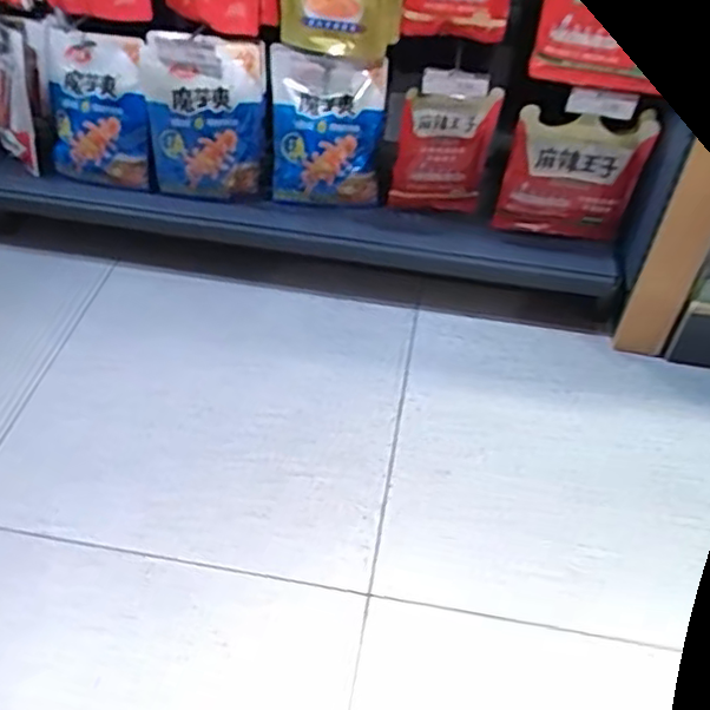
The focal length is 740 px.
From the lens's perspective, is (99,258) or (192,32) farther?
(99,258)

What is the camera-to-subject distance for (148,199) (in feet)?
4.467

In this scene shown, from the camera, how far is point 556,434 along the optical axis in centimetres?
117.3

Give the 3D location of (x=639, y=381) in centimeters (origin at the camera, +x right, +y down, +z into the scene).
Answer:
(48.5, 4.5, 126.4)

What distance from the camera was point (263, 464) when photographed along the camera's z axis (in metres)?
1.114

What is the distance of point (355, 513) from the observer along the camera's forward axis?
106.7 cm

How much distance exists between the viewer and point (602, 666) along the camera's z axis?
945 mm

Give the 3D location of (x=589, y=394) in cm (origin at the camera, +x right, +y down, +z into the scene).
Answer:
(39.0, 6.6, 123.6)

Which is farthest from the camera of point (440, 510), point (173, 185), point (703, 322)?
point (173, 185)

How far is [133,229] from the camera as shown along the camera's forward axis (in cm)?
138.3

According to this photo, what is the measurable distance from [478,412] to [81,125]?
33.82 inches

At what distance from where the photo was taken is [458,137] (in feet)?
4.198

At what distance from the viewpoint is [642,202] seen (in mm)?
1198

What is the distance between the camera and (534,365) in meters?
1.276

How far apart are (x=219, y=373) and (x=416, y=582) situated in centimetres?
49.3

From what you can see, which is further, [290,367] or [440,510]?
[290,367]

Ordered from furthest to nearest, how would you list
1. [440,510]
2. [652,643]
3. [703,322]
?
1. [703,322]
2. [440,510]
3. [652,643]

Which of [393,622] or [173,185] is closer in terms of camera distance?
[393,622]

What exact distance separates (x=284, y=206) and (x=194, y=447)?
0.477m

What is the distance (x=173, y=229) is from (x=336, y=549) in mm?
684

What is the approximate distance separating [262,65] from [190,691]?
968 millimetres

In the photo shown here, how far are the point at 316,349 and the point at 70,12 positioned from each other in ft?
2.289

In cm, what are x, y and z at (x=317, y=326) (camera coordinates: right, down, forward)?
(-6.7, -5.2, 134.4)
